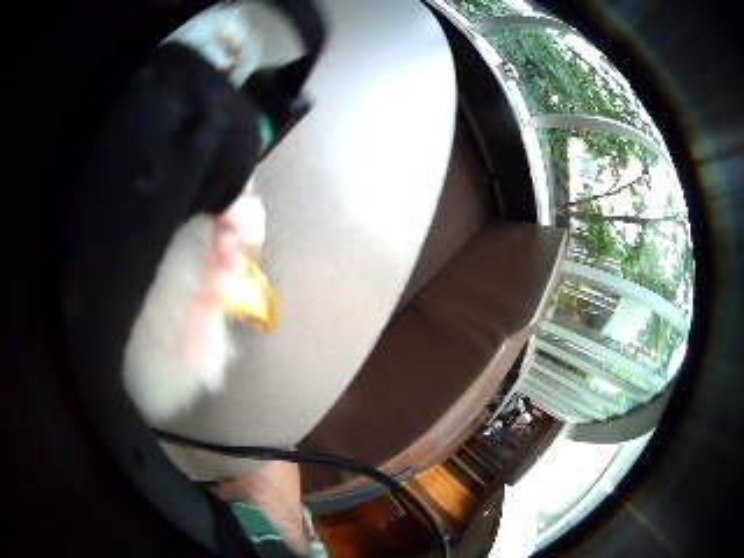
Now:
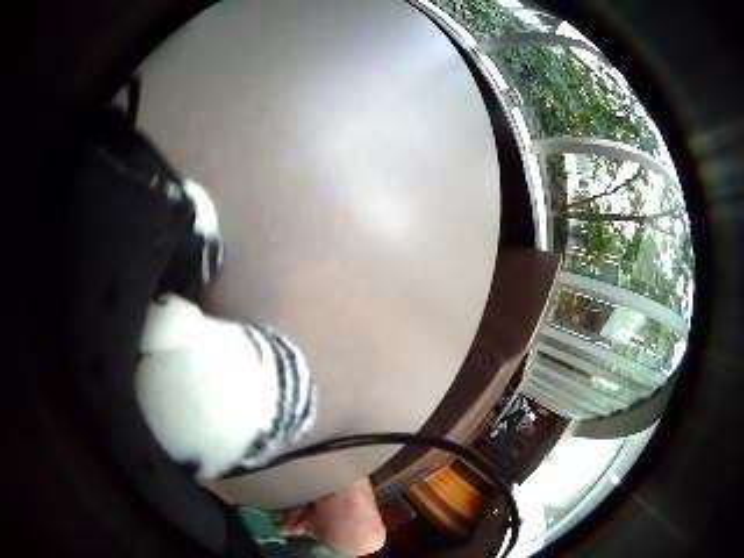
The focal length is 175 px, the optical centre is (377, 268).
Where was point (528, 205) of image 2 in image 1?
[529, 180]
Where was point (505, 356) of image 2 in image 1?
[507, 334]
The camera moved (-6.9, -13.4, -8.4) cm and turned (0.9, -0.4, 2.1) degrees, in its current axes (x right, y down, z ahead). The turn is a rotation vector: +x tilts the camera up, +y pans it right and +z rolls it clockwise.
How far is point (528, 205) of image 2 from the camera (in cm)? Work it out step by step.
Same point in image 1: (529, 180)
Lens distortion: too large to triangulate
Depth ≈ 69.0 cm
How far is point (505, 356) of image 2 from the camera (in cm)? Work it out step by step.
Same point in image 1: (507, 334)
Lens distortion: too large to triangulate
Depth ≈ 49.0 cm
